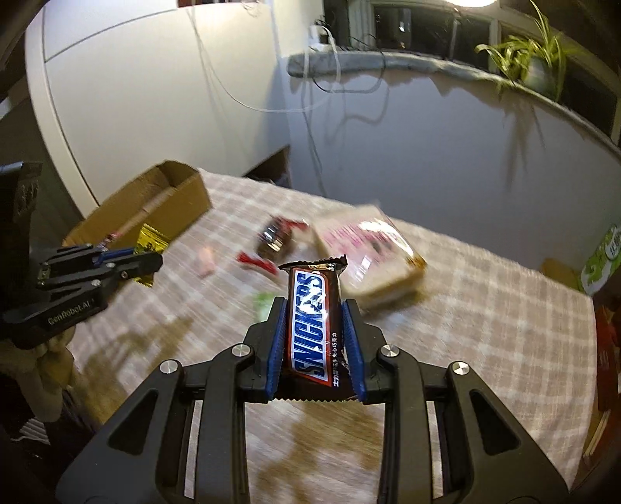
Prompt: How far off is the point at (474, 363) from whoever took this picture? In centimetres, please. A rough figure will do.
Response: 16 cm.

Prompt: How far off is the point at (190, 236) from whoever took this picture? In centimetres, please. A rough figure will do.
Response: 30 cm.

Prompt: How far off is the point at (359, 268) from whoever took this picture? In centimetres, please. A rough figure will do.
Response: 19 cm.

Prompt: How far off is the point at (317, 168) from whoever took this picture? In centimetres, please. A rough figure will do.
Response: 81 cm.

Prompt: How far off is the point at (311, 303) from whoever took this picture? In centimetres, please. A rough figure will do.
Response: 11 cm.

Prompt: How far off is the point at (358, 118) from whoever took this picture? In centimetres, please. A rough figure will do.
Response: 60 cm.

